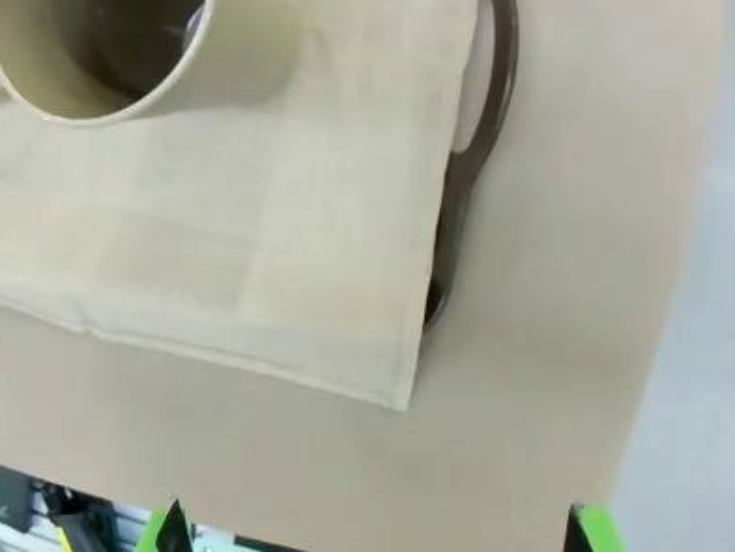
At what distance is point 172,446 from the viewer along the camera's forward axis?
417mm

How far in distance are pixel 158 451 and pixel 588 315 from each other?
11.10 inches

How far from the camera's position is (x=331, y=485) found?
0.41 metres

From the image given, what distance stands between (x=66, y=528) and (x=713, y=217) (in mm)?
1162

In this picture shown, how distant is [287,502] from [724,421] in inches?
45.01

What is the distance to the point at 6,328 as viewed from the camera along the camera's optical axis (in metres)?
0.42

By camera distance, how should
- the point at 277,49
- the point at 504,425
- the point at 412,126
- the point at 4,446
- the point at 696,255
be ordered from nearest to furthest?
the point at 277,49
the point at 412,126
the point at 504,425
the point at 4,446
the point at 696,255

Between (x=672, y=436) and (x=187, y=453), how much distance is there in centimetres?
113.6

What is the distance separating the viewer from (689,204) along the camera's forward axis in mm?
340

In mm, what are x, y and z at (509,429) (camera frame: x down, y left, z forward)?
(89, -83, 383)

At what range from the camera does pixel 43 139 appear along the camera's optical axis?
37.1 cm

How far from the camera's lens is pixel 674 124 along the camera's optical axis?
0.33m

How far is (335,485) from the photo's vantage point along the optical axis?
407 millimetres

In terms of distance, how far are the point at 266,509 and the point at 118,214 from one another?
20.8cm

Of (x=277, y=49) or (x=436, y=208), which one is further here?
(x=436, y=208)

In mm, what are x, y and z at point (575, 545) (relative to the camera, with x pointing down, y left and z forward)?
(52, -41, 121)

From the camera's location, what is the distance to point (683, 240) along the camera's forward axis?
13.57 inches

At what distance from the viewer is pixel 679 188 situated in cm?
33.9

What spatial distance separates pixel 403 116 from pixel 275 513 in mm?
259

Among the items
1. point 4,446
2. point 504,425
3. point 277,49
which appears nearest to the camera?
point 277,49

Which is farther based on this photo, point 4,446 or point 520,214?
point 4,446

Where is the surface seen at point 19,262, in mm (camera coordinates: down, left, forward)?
(-11, 212, 378)

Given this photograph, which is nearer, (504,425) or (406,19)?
(406,19)
